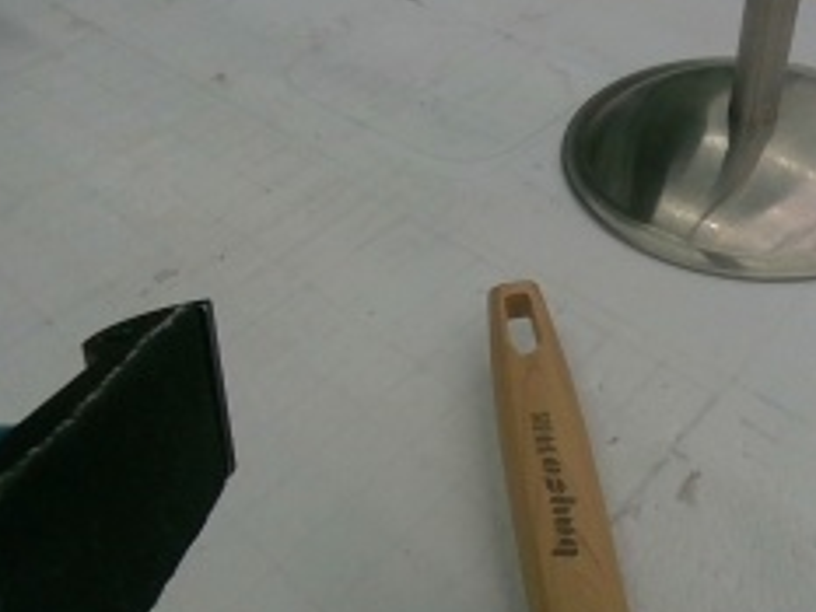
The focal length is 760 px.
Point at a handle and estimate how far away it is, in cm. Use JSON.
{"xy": [562, 529], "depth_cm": 17.3}
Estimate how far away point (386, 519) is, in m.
0.202
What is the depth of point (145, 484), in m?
0.075
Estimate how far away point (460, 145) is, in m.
0.323
